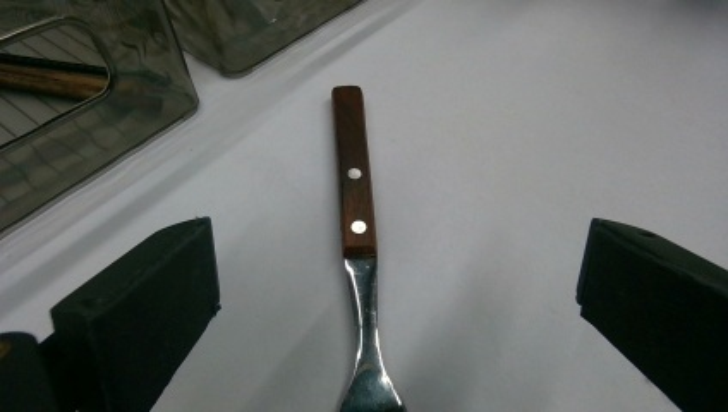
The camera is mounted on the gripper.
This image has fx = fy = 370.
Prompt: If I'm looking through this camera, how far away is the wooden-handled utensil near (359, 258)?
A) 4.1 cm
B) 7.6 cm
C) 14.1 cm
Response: C

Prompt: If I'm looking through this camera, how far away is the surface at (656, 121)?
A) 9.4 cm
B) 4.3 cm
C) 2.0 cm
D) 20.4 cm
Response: D

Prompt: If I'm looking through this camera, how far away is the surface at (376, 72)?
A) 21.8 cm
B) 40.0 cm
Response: A

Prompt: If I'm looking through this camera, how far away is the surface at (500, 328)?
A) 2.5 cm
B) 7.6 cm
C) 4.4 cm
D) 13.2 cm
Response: D

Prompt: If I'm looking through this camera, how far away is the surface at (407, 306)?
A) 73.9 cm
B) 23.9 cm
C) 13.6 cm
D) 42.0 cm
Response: C

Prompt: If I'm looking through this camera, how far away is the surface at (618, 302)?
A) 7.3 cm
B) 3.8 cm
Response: A

